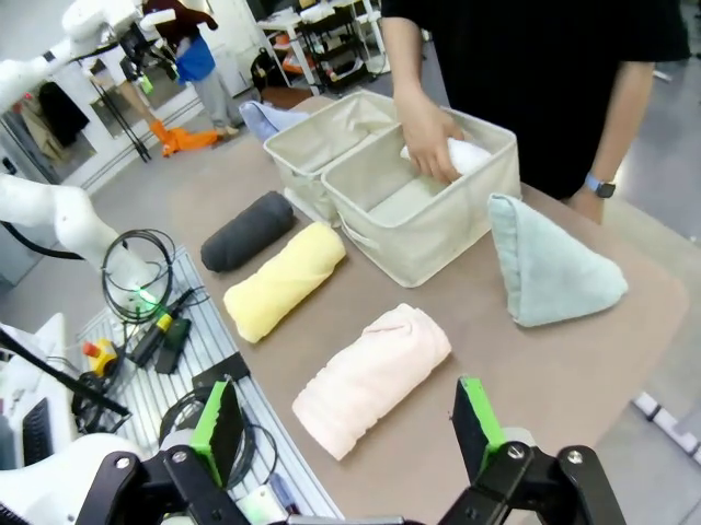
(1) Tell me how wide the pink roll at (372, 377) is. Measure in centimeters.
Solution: around 9.9 cm
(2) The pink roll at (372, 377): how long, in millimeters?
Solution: around 214 mm
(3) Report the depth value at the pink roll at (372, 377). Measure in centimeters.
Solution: around 47.2 cm
